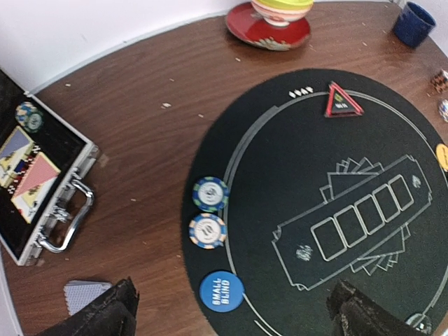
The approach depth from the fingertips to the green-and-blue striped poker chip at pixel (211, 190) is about eighteen centimetres.
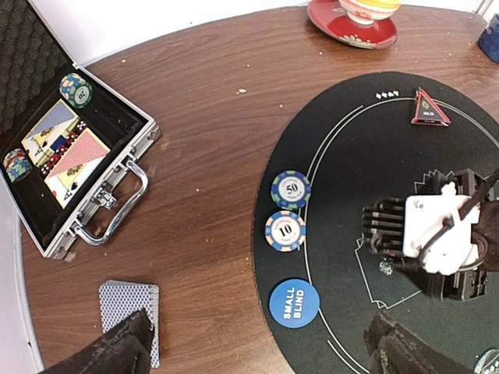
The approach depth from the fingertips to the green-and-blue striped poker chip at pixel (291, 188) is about eighteen centimetres.
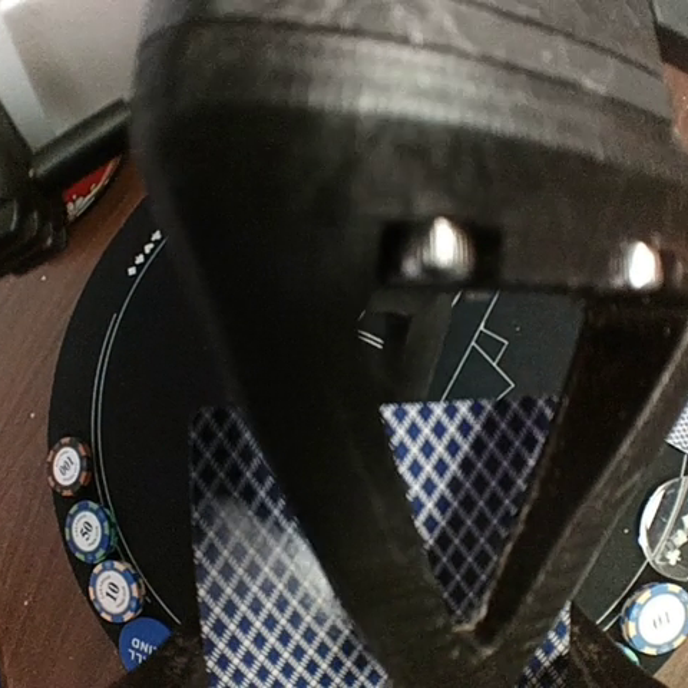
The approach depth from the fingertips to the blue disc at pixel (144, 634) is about eight centimetres.
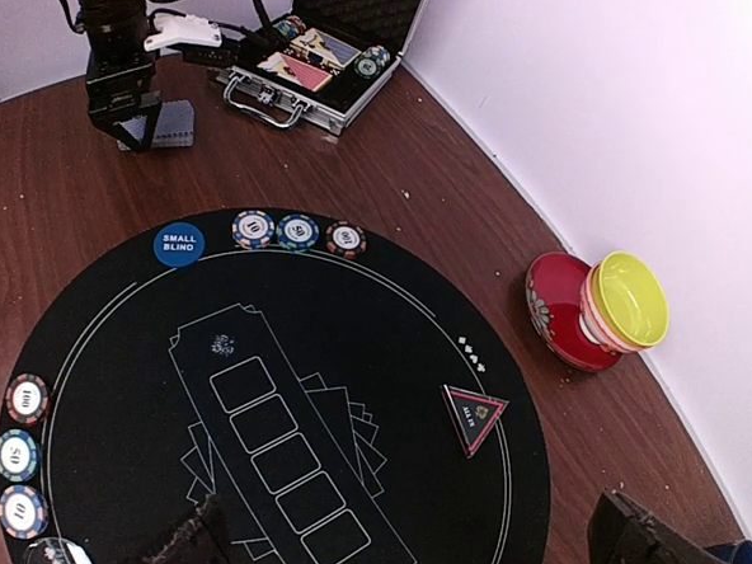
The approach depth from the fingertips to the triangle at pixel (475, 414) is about twenty-four centimetres.
